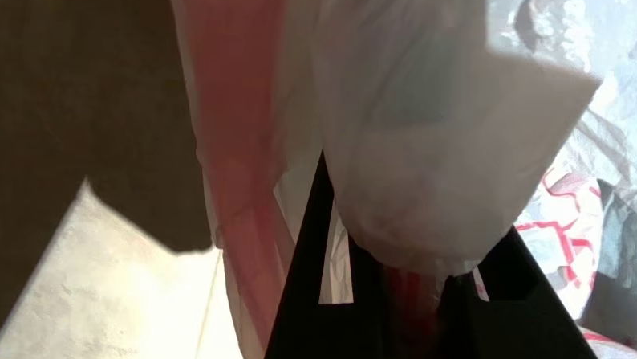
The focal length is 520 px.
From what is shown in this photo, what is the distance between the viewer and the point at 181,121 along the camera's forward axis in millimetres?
380

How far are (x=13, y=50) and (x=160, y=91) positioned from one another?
0.103m

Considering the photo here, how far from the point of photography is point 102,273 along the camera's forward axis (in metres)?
0.403

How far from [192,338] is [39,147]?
18.0 cm

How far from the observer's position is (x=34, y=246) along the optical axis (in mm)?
400

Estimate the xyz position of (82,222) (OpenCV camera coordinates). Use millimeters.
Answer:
(-173, 31, 396)

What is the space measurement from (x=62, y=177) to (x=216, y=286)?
13.6 cm

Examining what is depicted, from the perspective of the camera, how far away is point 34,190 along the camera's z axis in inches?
15.40

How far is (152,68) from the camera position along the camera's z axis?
0.371 meters

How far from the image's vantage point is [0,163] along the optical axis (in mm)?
388

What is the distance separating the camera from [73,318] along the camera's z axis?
0.410m

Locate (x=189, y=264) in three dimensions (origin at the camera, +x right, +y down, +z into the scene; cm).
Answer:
(-9.6, 6.4, 40.2)

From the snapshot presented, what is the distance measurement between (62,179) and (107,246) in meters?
0.058

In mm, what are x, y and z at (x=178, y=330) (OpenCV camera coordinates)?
(-107, 116, 412)

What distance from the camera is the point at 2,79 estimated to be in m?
0.375

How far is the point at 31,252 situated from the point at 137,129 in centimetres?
12.3

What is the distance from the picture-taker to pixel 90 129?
38.2cm

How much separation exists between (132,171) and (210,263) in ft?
0.288
